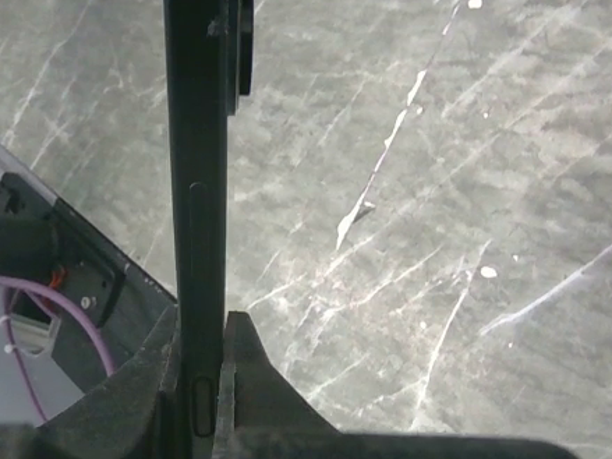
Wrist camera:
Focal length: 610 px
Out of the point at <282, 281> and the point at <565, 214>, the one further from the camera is the point at <282, 281>.
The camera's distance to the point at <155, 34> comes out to 469 mm.
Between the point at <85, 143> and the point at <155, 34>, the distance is 116 mm.
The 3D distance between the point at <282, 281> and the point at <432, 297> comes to 100 mm.
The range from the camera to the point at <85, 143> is 513 mm.
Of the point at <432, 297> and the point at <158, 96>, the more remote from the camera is the point at <158, 96>.
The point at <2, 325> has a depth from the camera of 568 mm.
